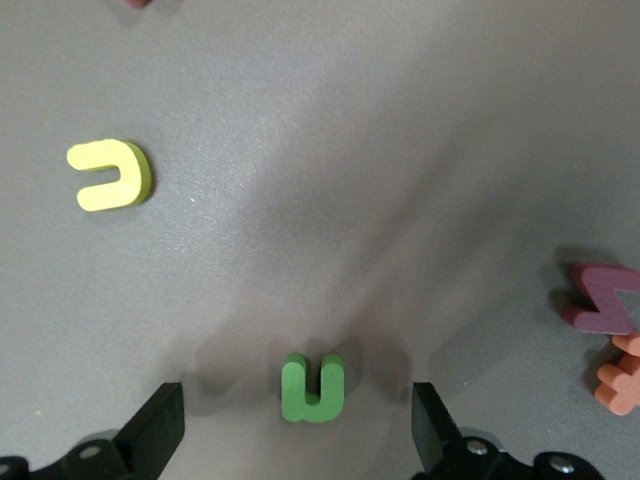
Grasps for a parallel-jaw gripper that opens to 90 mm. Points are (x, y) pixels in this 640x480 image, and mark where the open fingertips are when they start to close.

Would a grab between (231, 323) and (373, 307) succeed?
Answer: No

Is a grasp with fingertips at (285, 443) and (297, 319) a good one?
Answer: Yes

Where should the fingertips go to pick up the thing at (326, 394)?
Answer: [[255, 383], [371, 384]]

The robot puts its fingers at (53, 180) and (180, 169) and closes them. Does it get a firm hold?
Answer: Yes

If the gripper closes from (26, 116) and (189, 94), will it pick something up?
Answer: No

